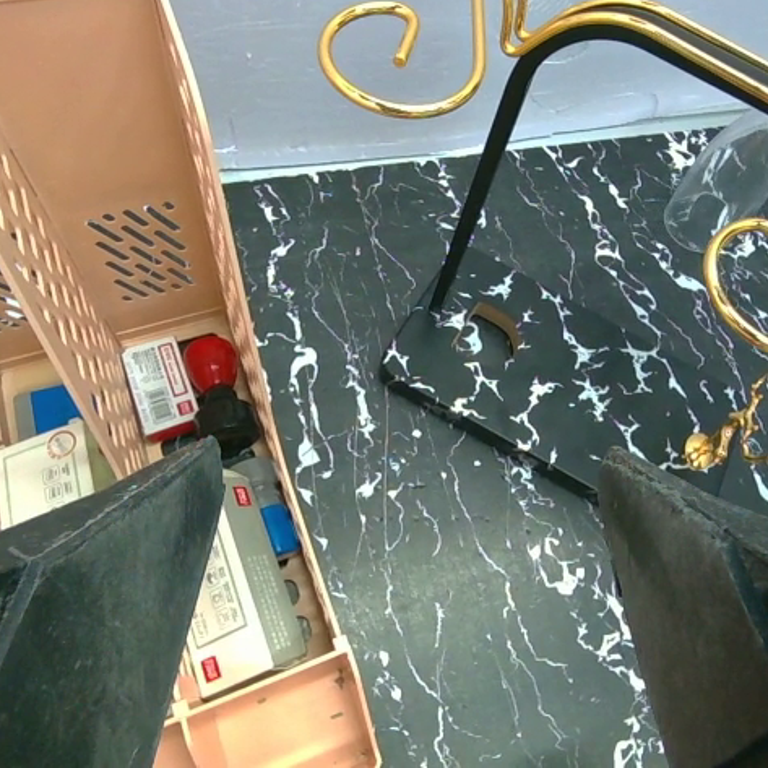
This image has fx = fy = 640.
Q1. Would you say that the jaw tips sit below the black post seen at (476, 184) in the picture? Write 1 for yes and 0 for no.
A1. 1

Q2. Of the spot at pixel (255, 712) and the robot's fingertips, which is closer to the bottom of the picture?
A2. the spot at pixel (255, 712)

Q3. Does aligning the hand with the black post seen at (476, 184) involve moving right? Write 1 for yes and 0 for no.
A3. 1

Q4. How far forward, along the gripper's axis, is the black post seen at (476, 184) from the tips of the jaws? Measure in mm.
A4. 244

